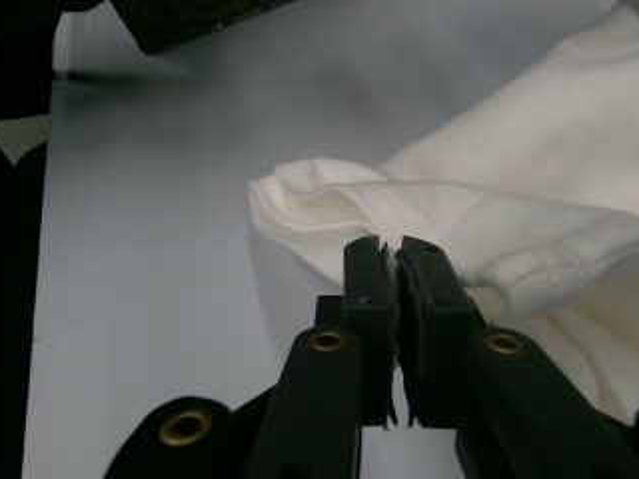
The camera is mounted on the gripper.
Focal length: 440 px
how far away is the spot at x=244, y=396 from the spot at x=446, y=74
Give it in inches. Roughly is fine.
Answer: 8 inches
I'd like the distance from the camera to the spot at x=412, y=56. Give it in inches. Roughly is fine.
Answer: 10 inches
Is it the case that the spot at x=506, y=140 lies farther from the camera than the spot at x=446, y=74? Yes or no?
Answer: no
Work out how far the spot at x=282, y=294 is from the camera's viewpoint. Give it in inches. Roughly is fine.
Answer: 7 inches
